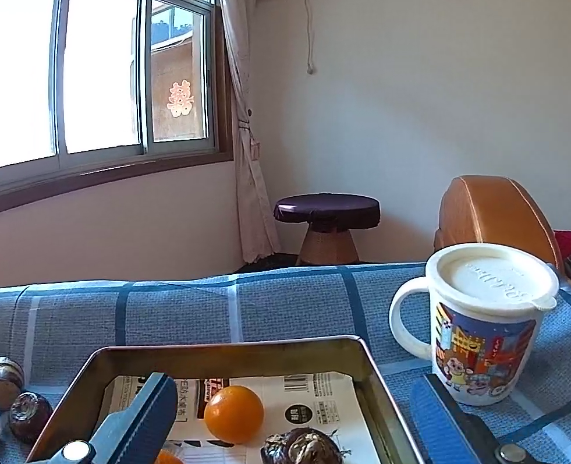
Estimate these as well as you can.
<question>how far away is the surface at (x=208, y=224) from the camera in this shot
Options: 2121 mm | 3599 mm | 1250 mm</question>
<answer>2121 mm</answer>
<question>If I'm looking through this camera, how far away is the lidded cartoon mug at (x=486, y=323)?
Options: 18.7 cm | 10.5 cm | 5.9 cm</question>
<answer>18.7 cm</answer>
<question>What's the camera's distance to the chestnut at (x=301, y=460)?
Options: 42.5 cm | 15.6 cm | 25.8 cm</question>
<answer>15.6 cm</answer>
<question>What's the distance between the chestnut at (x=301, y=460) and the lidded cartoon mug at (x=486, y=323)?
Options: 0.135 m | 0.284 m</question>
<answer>0.135 m</answer>
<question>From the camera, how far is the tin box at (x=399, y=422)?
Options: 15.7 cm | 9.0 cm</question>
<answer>15.7 cm</answer>
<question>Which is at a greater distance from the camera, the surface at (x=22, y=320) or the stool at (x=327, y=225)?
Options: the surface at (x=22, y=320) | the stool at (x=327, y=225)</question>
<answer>the stool at (x=327, y=225)</answer>
